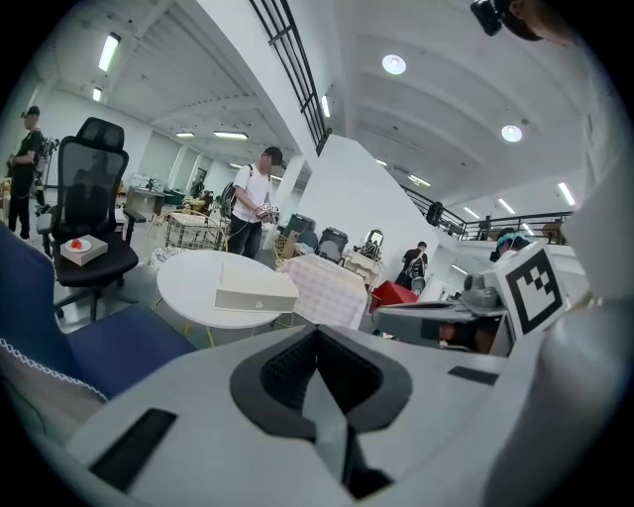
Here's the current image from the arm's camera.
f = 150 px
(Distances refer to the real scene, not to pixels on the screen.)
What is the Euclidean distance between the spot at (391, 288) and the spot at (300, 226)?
They're about 250 centimetres apart.
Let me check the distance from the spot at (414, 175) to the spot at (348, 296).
roughly 880 centimetres
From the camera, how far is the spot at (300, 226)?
Its depth is about 331 centimetres.
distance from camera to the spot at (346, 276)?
It's roughly 129 centimetres from the lens.
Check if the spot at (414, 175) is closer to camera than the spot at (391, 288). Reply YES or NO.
NO
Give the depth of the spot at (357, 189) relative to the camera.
375 centimetres from the camera.
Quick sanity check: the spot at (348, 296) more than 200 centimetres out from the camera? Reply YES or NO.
NO
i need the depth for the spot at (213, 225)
The depth is 180 centimetres.
